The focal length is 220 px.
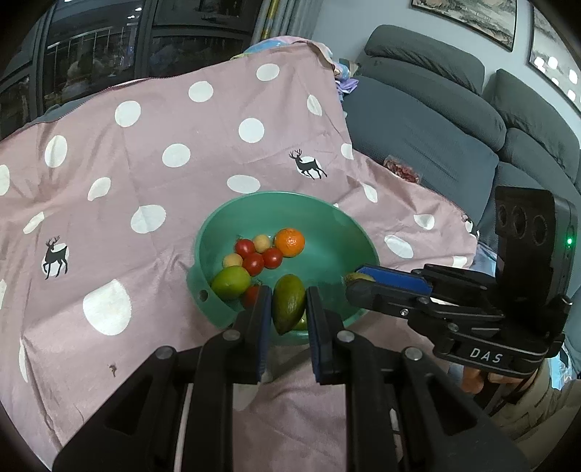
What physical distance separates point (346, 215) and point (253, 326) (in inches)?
9.45

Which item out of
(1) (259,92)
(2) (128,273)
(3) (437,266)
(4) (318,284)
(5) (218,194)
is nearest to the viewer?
(3) (437,266)

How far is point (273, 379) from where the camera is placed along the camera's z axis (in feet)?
0.55

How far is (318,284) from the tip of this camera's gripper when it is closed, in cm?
17.8

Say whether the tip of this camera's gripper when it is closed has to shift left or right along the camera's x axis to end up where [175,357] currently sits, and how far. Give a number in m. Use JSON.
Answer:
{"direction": "left", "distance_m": 0.042}

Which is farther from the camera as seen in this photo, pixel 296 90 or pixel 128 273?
pixel 296 90

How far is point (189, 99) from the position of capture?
1.460 feet

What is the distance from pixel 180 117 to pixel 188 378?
1.855ft

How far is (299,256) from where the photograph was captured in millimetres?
329

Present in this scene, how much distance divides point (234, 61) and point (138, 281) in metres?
0.62

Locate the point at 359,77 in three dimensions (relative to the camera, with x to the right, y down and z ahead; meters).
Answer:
(0.281, -0.658, 0.714)

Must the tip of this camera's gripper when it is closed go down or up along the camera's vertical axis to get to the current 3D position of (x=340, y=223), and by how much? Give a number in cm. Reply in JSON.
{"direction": "up", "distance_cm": 5.3}

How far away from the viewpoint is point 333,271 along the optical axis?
0.31 metres

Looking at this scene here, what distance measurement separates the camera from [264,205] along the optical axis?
1.008ft

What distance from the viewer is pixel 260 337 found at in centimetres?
8.0

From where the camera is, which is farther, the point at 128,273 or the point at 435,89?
the point at 435,89

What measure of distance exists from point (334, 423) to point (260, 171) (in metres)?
0.48

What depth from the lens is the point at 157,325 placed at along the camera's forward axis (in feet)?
0.67

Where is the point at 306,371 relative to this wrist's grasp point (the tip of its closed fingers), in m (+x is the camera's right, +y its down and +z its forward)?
(0.015, 0.093, 0.053)

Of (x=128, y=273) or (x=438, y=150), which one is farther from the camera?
(x=438, y=150)

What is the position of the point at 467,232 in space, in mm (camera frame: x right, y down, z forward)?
(509, -11, 493)

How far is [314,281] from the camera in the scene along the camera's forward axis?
0.997 ft

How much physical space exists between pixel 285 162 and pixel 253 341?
1.705ft

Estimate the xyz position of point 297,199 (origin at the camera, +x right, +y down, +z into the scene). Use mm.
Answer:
(9, -53, 314)

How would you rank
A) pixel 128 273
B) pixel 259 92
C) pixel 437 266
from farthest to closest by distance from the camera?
pixel 259 92 → pixel 128 273 → pixel 437 266

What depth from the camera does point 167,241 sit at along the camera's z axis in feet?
0.98

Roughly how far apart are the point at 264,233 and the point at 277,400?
228 mm
